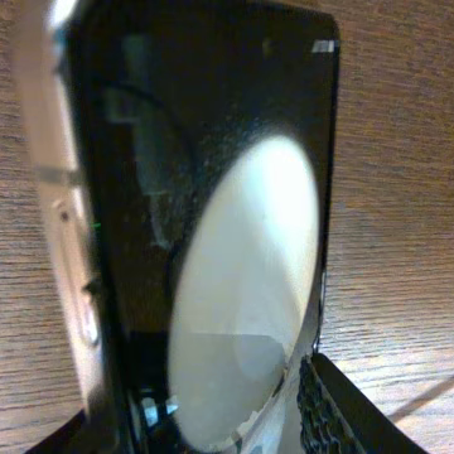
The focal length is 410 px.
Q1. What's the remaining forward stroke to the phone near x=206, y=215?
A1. 1.0 centimetres.

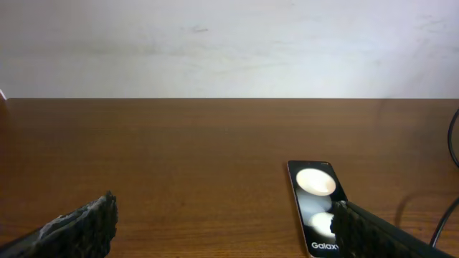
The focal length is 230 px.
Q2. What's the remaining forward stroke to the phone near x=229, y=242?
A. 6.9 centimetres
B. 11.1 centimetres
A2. B

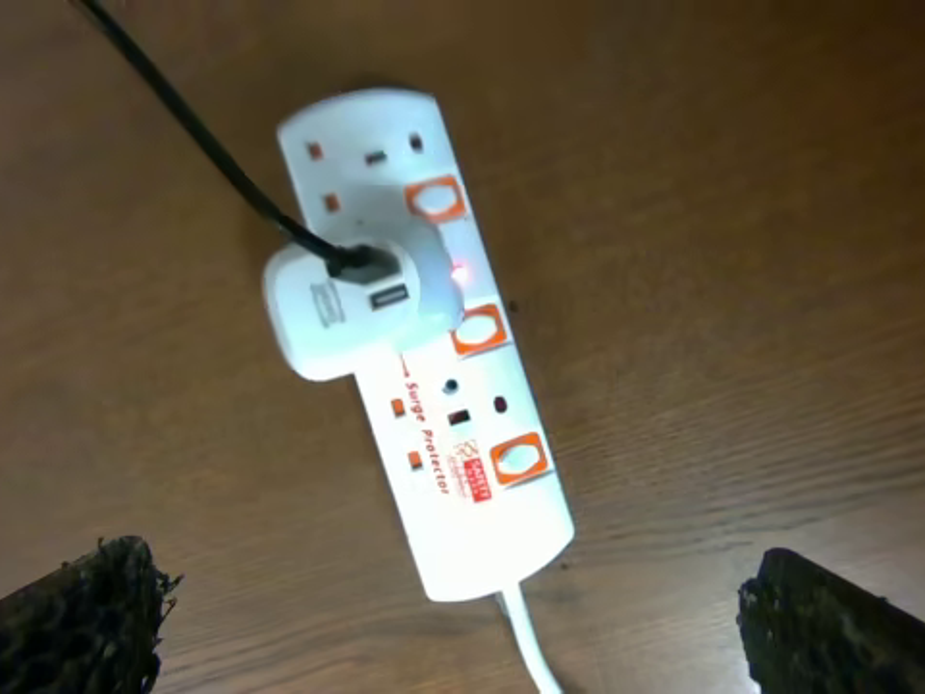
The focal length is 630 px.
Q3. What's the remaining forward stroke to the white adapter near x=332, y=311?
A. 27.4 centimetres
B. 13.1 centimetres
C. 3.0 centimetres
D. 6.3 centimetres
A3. B

